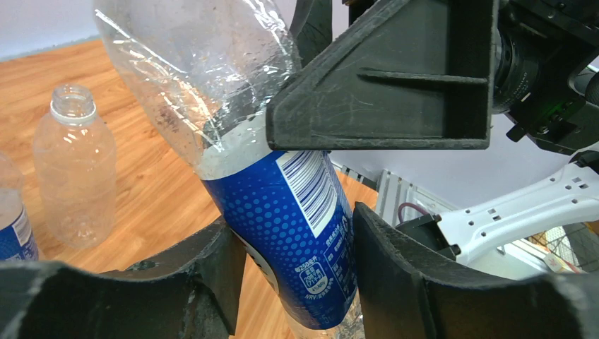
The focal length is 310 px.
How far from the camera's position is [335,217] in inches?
4.32

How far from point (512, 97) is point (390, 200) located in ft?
1.566

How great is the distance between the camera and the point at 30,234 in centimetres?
25.7

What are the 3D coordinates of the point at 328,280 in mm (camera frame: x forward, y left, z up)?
(108, -8, -38)

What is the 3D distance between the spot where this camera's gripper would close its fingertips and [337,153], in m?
0.593

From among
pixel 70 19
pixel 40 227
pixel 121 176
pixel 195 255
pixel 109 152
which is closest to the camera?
pixel 195 255

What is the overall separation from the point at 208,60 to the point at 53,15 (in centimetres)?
73.2

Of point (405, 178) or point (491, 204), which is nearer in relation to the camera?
point (491, 204)

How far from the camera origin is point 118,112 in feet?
1.762

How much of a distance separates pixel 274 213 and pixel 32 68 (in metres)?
0.675

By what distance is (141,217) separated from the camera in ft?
1.371

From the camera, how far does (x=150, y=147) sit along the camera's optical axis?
20.05 inches

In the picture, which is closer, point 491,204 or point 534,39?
point 534,39

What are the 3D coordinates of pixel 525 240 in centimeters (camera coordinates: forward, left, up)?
(72.5, -53.0, -16.4)

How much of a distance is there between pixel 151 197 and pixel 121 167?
7.2 cm

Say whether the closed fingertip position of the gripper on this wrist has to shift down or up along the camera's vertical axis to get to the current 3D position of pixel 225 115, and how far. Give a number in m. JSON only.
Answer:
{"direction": "up", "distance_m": 0.033}

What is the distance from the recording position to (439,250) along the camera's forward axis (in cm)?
37.6

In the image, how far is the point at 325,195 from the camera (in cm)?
10.6

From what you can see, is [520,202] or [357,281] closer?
[357,281]

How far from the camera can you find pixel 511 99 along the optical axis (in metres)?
0.191

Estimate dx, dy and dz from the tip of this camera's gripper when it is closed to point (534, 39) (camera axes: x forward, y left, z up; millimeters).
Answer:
(35, -141, 99)

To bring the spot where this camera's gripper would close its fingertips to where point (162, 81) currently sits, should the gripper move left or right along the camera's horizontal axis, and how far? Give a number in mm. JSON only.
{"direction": "left", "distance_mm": 37}

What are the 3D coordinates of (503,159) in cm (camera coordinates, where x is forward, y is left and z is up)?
(62.0, -40.7, 2.5)

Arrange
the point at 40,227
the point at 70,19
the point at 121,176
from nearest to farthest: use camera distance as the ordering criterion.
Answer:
the point at 40,227, the point at 121,176, the point at 70,19

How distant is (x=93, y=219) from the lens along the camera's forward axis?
1.113 feet

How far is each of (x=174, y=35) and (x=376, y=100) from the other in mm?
60
